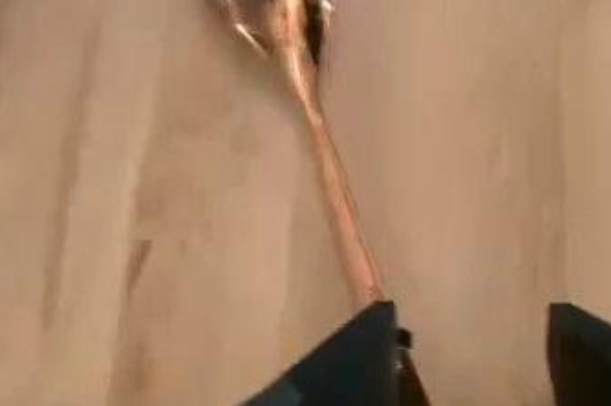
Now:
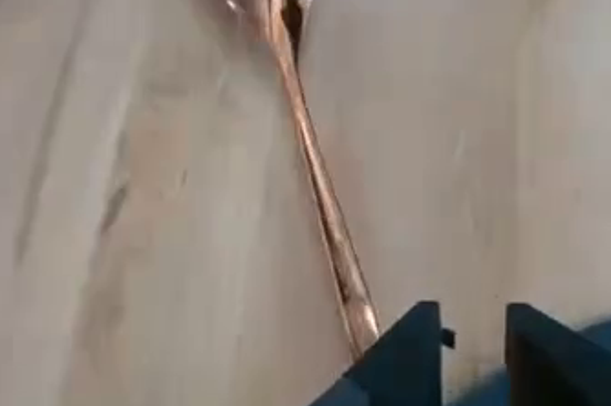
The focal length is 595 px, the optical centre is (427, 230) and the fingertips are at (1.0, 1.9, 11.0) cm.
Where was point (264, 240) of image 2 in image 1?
[294, 285]
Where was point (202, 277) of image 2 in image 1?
[232, 331]
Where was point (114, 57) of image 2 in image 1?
[125, 99]
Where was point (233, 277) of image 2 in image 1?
[264, 328]
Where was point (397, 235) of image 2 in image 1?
[433, 265]
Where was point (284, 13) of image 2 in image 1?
[301, 30]
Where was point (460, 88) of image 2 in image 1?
[494, 95]
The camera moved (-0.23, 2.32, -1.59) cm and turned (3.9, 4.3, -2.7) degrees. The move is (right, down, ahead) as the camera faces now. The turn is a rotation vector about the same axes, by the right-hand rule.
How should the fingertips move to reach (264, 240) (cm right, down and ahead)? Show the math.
In image 1: (294, 285)
Lens distortion: small
Without the rotation = (294, 285) rotated by (-3.9, -4.3, 2.7) degrees = (241, 320)
Parallax in y = 320 − 240 = 80 px
Pixels from centre = 320 − 230 = 90 px
Depth = (focal length × move down − pixels from centre × move ahead) / parallax = (595 × 2.32 − 90 × (-1.59)) / 80 = (1380.4 − (-143.1)) / 80 = 1523.5 / 80 = 19.0 cm
Right of the camera = (x − centre x) × depth / focal length = (264 − 427) × 19.0 / 595 = -5.2 cm
Down from the camera = (y − centre y) × depth / focal length = (240 − 230) × 19.0 / 595 = 0.3 cm
From the fingertips = (right, down, depth) − fingertips = (-5.2, 0.3, 19.0) − (1.0, 1.9, 11.0) = (-6.2, -1.6, 8.0) cm
Between the fingers? no
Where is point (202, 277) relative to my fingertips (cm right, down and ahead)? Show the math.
In image 1: (232, 331)
Lens distortion: small
Without the rotation = (232, 331) rotated by (-3.9, -4.3, 2.7) degrees = (172, 366)
Parallax in y = 366 − 277 = 89 px
Pixels from centre = 366 − 230 = 136 px
Depth = (focal length × move down − pixels from centre × move ahead) / parallax = (595 × 2.32 − 136 × (-1.59)) / 89 = (1380.4 − (-216.24)) / 89 = 1596.64 / 89 = 17.9 cm
Right of the camera = (x − centre x) × depth / focal length = (202 − 427) × 17.9 / 595 = -6.8 cm
Down from the camera = (y − centre y) × depth / focal length = (277 − 230) × 17.9 / 595 = 1.4 cm
From the fingertips = (right, down, depth) − fingertips = (-6.8, 1.4, 17.9) − (1.0, 1.9, 11.0) = (-7.8, -0.5, 6.9) cm
Between the fingers? no
